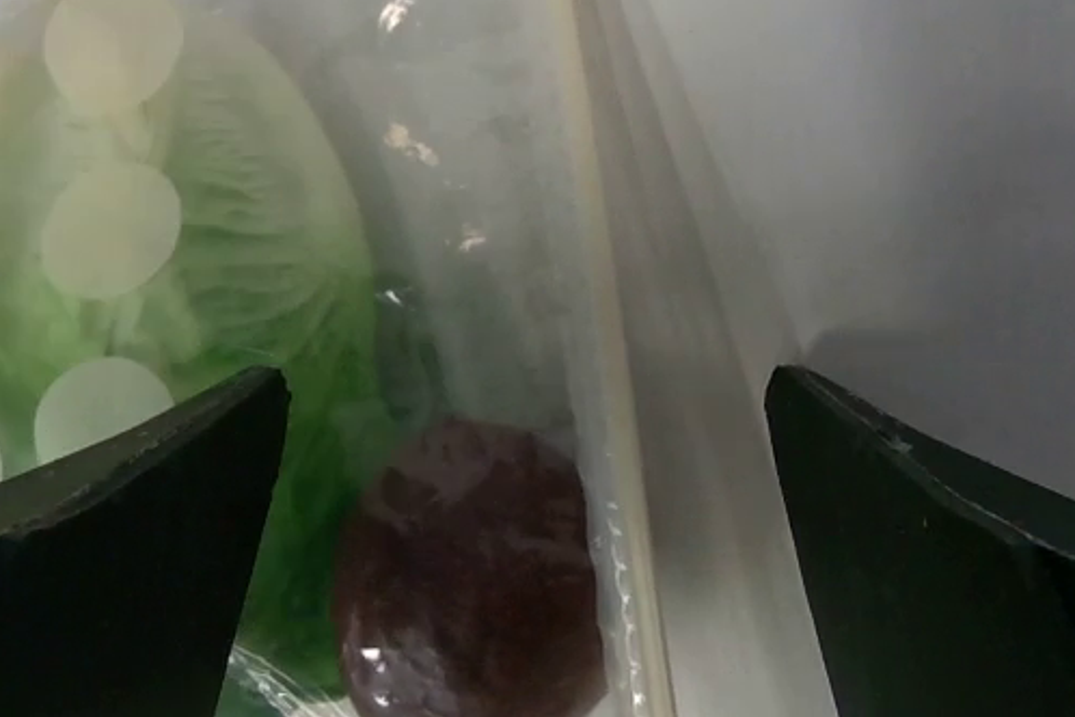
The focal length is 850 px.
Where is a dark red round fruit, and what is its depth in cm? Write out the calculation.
Location: (471, 648)
Endpoints: (335, 613), (595, 587)
Span in the image = √((595 - 335)² + (613 - 587)²) = 261 px
Actual span ≈ 4.7 cm
Depth = focal length × actual span / span in the image = 850 × 4.7 / 261 = 15.3 cm
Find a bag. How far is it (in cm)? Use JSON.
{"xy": [279, 134], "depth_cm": 18.5}
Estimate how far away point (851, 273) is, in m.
0.138
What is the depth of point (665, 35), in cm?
15.3
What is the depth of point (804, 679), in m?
0.159
